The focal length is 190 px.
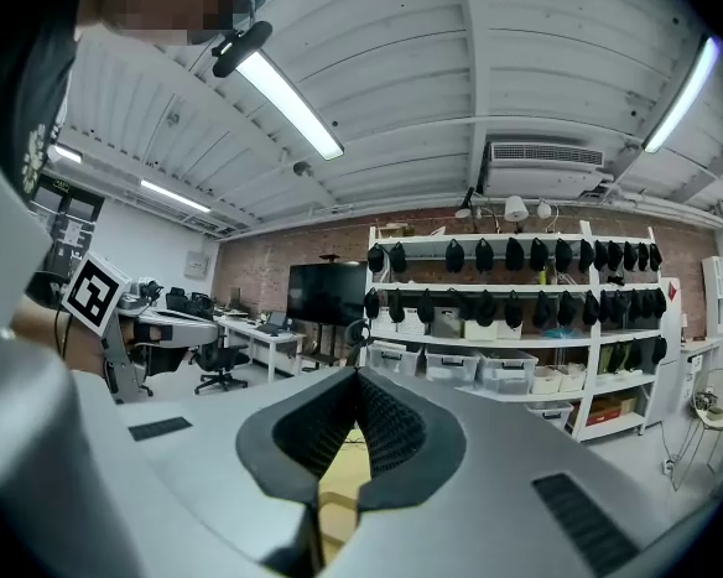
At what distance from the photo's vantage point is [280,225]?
3.253 meters

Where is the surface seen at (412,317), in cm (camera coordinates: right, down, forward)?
(42.5, 23.8, 152.4)

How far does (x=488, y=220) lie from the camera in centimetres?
190.6

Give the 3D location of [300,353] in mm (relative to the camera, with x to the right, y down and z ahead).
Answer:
(-741, 791, 2176)

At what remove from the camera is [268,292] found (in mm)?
3259

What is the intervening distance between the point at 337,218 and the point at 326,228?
262mm

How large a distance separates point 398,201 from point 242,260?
3631 mm

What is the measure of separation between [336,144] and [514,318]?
1.956m

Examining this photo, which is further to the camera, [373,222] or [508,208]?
[373,222]

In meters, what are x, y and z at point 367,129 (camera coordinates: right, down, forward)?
(0.063, -1.554, 1.472)

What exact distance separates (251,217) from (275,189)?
1.433 metres

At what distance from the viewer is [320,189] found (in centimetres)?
244.8

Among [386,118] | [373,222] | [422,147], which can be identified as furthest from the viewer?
[373,222]

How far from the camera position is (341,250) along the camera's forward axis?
269.6 centimetres

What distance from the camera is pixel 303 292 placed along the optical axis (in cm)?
231.3

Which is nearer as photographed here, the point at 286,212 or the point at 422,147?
the point at 422,147

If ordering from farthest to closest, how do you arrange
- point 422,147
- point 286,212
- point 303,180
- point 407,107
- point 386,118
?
1. point 286,212
2. point 303,180
3. point 422,147
4. point 386,118
5. point 407,107

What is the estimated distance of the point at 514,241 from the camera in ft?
3.918

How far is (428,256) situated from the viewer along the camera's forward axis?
2099mm

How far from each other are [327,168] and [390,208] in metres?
0.986

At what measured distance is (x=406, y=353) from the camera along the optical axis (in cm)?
143.9

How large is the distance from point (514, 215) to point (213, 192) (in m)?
4.383

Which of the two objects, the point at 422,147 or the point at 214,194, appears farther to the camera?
the point at 214,194
